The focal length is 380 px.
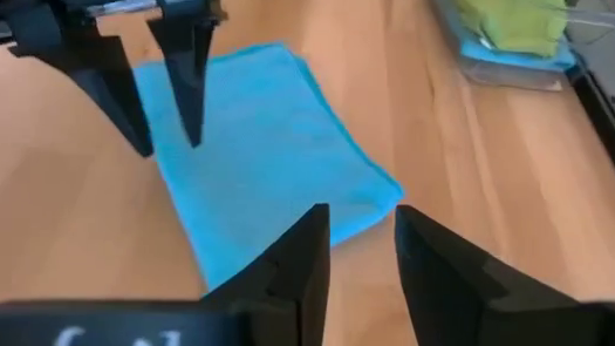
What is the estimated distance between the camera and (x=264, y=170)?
30.4 cm

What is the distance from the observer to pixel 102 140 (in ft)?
0.984

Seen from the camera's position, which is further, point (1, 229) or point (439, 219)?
point (439, 219)

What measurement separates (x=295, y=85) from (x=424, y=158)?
139 mm

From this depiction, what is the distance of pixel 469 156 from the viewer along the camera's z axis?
1.152 ft

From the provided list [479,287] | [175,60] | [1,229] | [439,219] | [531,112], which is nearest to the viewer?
[479,287]

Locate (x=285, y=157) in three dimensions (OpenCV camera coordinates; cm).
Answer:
(-1.8, -1.3, 31.4)

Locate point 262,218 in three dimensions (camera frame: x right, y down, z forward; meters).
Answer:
(-0.032, 0.033, 0.279)

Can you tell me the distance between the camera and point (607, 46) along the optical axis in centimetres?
220.8

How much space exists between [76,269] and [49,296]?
0.063ft

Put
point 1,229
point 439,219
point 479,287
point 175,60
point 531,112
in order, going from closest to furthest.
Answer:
point 479,287, point 175,60, point 1,229, point 439,219, point 531,112

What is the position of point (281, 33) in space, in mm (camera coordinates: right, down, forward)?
(-27, -150, 410)

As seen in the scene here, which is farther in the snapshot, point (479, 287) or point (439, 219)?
point (439, 219)

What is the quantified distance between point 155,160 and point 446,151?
0.829 ft

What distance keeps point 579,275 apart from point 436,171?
140 mm

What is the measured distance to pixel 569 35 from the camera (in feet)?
1.454

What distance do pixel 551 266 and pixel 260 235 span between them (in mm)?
233

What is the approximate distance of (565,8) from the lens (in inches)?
16.20

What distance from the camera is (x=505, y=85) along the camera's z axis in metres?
0.422

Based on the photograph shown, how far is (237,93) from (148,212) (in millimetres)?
134

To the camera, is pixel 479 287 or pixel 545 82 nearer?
pixel 479 287

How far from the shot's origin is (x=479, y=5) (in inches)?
15.90

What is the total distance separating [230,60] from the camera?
1.216ft
